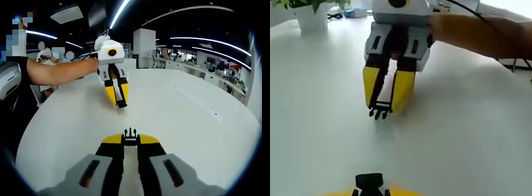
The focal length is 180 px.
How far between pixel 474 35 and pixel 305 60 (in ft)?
1.24

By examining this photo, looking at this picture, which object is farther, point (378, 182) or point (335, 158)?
point (335, 158)

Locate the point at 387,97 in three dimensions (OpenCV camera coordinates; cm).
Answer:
(-2.0, -0.1, 26.3)

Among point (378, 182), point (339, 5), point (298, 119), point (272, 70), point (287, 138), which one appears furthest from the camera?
point (339, 5)

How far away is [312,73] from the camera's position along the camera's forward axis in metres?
0.33

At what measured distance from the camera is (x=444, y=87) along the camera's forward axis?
0.974 feet

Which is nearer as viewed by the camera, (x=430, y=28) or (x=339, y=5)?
(x=430, y=28)

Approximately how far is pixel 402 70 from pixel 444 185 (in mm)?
130

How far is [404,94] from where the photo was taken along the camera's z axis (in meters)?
0.20

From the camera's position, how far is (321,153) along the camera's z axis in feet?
0.54

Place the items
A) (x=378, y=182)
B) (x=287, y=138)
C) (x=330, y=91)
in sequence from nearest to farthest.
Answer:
(x=378, y=182)
(x=287, y=138)
(x=330, y=91)

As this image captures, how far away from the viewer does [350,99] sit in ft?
0.83

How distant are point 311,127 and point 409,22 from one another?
191 mm

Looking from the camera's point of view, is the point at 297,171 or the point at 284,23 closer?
the point at 297,171

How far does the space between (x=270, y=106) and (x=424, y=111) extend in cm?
22.5

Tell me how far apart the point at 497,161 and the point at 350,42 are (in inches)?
19.25

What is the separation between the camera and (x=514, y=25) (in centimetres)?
31.8

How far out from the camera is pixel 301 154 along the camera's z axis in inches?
6.33

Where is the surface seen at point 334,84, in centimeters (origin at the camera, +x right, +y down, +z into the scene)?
(-10.9, -2.4, 29.0)

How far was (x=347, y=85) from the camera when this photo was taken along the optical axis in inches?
11.31

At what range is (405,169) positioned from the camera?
160 mm

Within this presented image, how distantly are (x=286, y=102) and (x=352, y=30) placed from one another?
1.736ft

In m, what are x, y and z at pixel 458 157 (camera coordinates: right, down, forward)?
(0.060, 0.058, 0.175)
